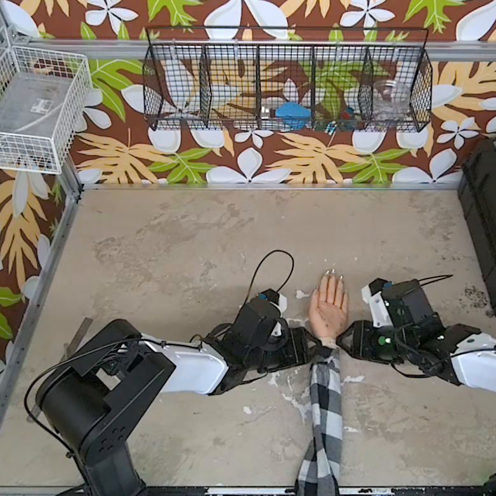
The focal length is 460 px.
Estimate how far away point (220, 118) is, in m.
1.11
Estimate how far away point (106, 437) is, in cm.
46.5
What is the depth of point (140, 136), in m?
1.15
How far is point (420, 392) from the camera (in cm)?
89.6
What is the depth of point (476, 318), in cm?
99.9
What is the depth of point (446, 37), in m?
0.94
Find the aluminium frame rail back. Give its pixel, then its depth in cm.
(113, 49), 93.7 cm
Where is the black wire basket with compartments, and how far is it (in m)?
(243, 78), 1.002 m
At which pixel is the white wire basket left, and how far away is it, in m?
(20, 108), 0.869 m
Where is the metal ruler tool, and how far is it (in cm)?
(71, 348), 95.0 cm
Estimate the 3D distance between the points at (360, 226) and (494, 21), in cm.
51.6
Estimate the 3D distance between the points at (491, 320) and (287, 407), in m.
0.47
